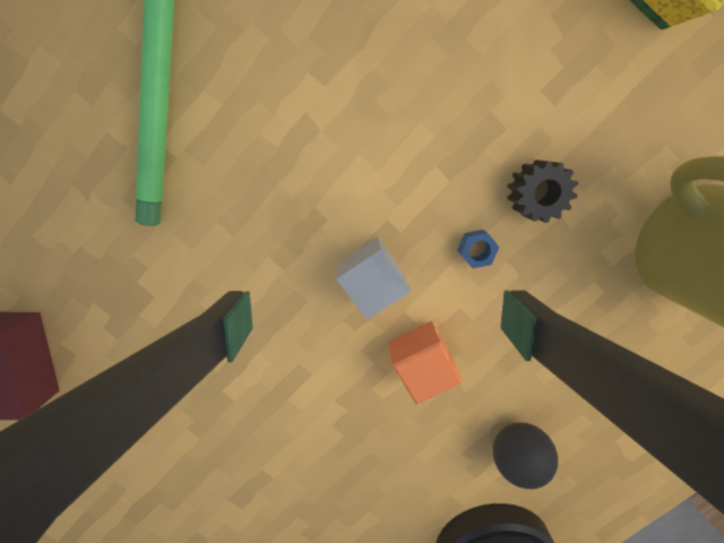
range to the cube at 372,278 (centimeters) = 21.7
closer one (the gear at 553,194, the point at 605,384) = point at 605,384
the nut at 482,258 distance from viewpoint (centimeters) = 23.8
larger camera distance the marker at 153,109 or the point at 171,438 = point at 171,438
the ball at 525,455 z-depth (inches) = 9.8
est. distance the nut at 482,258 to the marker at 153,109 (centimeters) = 19.3
